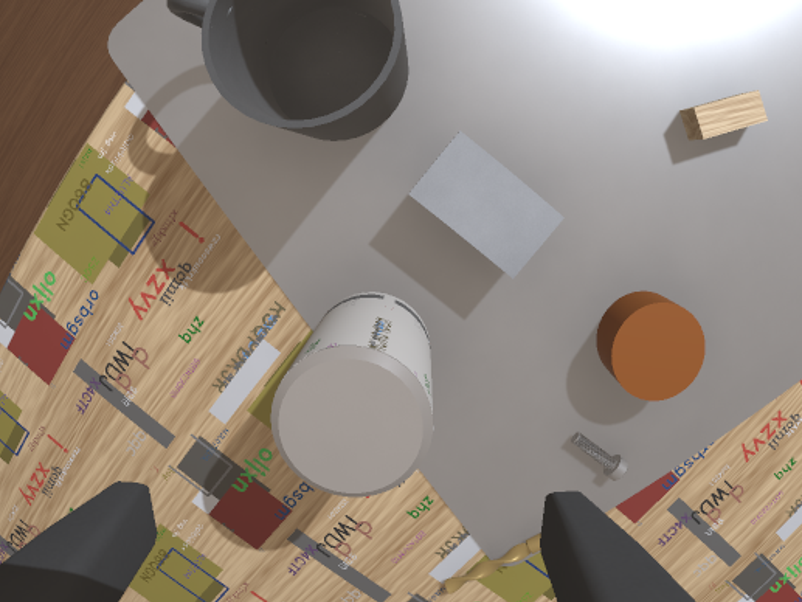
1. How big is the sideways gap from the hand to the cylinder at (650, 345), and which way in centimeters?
right: 14.2 cm
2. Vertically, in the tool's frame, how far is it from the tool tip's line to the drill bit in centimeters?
down: 19.2 cm
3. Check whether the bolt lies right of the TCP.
yes
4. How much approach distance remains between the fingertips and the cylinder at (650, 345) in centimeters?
roughly 22.9 cm
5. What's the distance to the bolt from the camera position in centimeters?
roughly 37.7 cm
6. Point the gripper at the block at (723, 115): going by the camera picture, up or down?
up
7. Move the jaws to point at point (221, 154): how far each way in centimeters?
left: 9.4 cm, up: 6.3 cm
